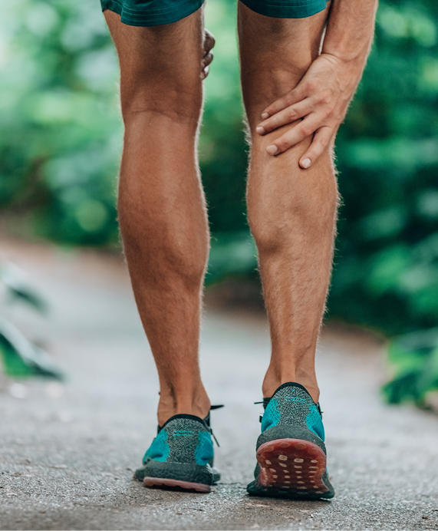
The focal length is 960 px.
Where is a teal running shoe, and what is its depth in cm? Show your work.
Pixel: (291, 448)
Opposite edges: (289, 382), (292, 499)
Apparent size = √((292 − 289)² + (499 − 382)²) = 117 px
True size ≈ 14.5 cm
Distance from the camera = focal length × true size ÷ apparent size = 960 × 14.5 ÷ 117 = 119.0 cm
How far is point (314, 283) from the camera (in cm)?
125.8
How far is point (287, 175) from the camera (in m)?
1.25
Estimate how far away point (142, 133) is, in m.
1.31
